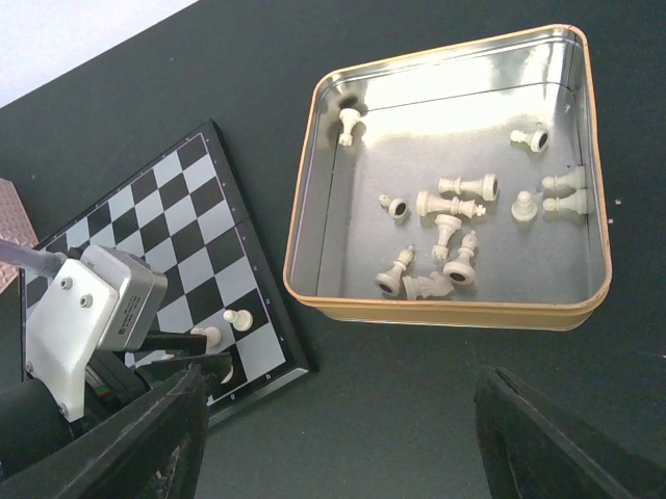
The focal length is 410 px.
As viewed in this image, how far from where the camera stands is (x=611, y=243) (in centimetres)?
24.6

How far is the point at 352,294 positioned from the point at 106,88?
486 millimetres

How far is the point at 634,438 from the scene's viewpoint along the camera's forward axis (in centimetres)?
21.1

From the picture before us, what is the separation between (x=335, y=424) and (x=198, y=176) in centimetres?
25.8

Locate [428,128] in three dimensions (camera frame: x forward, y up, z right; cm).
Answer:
(32.2, 9.7, 7.9)

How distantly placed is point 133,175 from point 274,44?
20.8 cm

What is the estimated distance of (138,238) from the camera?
15.43 inches

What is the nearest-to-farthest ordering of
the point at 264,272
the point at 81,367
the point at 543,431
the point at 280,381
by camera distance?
the point at 543,431, the point at 81,367, the point at 280,381, the point at 264,272

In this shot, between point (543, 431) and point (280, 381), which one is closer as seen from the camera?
point (543, 431)

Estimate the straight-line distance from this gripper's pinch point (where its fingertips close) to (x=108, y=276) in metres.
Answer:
0.14

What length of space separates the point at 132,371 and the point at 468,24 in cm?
36.9

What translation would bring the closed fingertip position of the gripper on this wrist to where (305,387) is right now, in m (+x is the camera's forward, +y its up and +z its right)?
(0.195, -0.064, -0.019)

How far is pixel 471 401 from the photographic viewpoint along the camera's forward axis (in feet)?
0.81

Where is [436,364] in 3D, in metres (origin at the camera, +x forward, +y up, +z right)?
(0.261, -0.073, 0.069)

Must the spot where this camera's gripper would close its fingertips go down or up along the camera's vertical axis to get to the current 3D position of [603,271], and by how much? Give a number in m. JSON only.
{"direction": "up", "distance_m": 0.023}

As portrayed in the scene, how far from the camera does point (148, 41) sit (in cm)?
55.8

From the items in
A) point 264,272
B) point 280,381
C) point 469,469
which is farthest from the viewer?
point 264,272

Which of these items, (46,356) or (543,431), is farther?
(46,356)

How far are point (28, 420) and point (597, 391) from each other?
28.8cm

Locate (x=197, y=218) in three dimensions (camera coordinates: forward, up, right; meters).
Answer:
(0.371, 0.029, -0.120)

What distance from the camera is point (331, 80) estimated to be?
0.31 m

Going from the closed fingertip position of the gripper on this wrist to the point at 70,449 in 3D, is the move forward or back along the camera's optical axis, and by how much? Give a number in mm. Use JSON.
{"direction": "back", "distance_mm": 36}

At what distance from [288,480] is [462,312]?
0.16m

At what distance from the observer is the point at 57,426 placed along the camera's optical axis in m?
0.19

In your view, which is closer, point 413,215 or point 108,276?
point 108,276

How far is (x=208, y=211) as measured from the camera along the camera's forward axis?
36.8 centimetres

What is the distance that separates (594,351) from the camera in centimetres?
23.0
